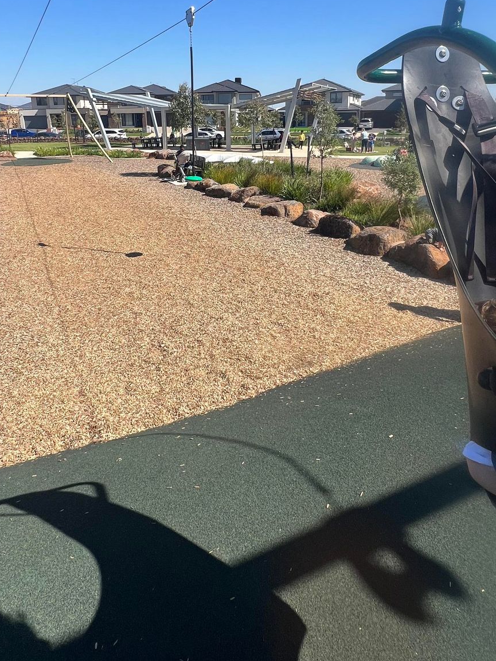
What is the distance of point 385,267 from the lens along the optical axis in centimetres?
713

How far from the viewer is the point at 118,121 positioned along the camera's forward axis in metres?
68.3

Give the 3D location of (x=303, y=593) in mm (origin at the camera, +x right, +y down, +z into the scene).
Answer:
(218, 1006, 2372)

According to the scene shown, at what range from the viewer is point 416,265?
7.04m

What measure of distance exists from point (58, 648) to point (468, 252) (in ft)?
6.47

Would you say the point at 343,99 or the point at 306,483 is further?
the point at 343,99

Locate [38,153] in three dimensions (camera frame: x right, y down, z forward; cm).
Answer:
(-1199, -1017, 2926)

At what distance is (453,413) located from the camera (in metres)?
3.61

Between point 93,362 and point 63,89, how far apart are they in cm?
6602

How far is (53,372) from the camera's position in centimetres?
439

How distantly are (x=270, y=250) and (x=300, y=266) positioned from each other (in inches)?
37.6

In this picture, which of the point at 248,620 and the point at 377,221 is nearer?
the point at 248,620

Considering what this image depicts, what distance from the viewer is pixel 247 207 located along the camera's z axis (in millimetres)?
11690

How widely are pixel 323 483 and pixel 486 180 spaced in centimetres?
206

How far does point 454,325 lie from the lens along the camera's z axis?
5.31m

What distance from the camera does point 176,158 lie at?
18.0m

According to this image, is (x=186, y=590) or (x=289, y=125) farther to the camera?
(x=289, y=125)

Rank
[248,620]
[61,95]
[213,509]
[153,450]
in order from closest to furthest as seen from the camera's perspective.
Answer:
[248,620], [213,509], [153,450], [61,95]

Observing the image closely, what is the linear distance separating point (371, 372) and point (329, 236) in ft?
16.0

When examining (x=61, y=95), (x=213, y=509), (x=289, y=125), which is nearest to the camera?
(x=213, y=509)

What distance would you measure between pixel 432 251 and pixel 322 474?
180 inches

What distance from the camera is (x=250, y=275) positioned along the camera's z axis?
22.5ft

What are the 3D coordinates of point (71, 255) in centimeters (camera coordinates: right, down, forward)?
(-261, -115, 787)
